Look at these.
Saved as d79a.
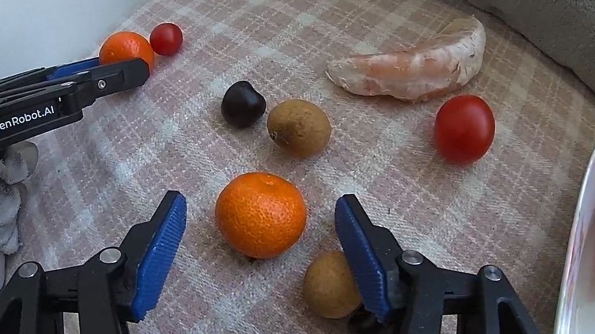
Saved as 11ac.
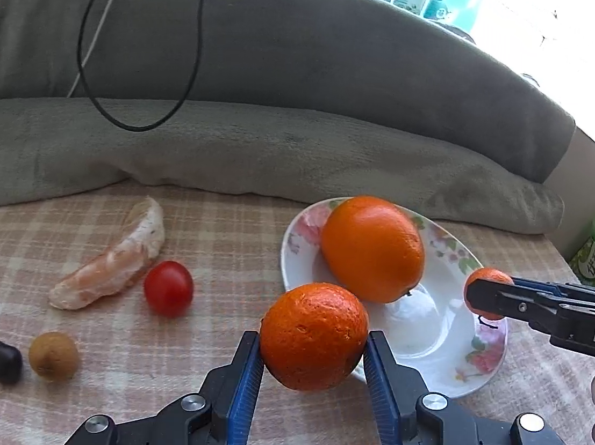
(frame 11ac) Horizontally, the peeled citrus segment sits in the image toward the left.
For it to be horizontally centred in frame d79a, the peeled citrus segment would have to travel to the left.
